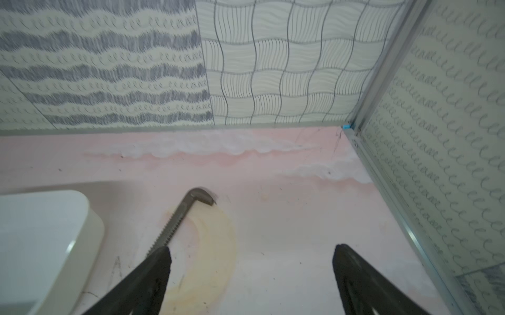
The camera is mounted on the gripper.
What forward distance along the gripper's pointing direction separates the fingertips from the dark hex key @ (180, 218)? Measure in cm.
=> ~16.0 centimeters
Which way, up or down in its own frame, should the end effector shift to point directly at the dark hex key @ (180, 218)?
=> Down
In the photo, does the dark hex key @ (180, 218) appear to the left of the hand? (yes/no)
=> Yes
